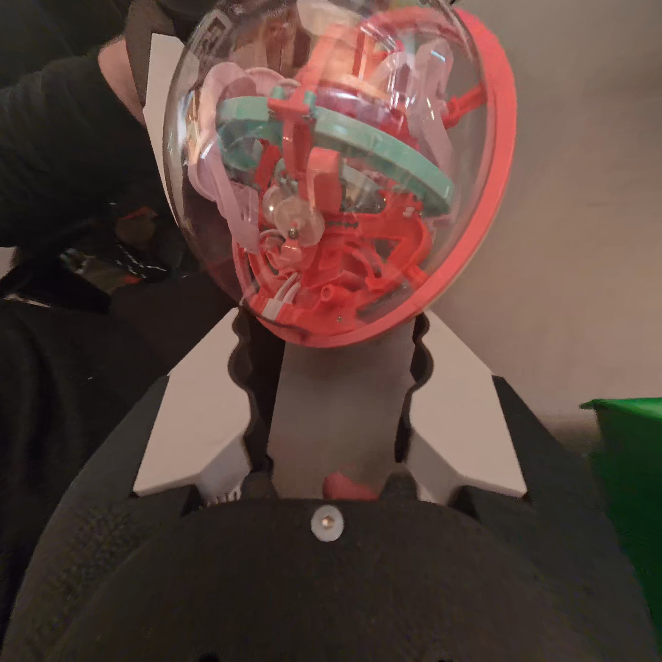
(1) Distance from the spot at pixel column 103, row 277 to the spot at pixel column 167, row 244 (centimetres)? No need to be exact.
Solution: A string stretched from the spot at pixel column 167, row 244 to the spot at pixel column 103, row 277 would measure 58 centimetres.
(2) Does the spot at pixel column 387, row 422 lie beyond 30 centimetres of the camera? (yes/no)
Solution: No
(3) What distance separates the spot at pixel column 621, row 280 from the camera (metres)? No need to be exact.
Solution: Measured from the camera, the spot at pixel column 621, row 280 is 0.15 metres away.
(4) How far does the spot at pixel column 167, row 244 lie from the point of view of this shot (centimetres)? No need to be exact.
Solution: The spot at pixel column 167, row 244 sits 160 centimetres from the camera.
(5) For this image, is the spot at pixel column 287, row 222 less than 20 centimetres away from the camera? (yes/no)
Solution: Yes
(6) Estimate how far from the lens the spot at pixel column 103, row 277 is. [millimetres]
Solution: The spot at pixel column 103, row 277 sits 1801 millimetres from the camera.
